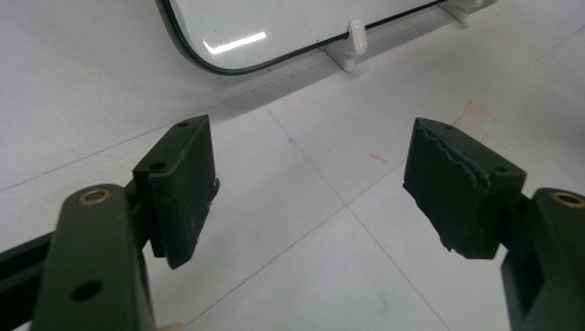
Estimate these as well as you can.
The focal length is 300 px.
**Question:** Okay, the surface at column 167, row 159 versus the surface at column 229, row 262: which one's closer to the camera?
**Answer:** The surface at column 167, row 159.

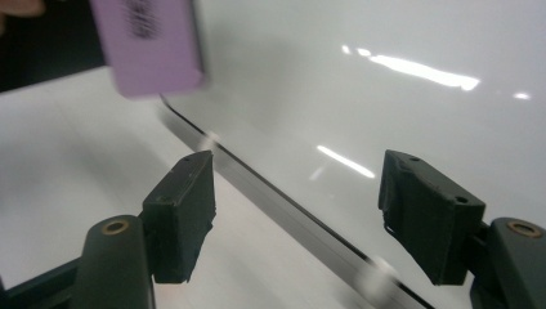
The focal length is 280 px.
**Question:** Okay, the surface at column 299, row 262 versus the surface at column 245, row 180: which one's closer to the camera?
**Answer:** The surface at column 299, row 262.

